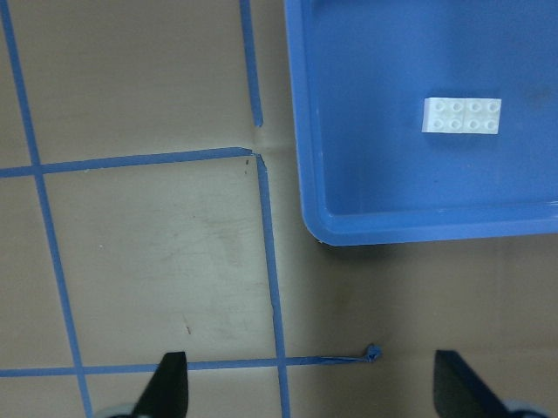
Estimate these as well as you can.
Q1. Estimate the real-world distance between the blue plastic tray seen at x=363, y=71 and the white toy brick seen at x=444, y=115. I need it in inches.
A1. 3.4

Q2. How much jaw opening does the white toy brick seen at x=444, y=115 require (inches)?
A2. 1.2

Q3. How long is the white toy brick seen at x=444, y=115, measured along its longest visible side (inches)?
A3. 2.7

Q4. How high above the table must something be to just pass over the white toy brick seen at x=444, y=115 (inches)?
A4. 0.8

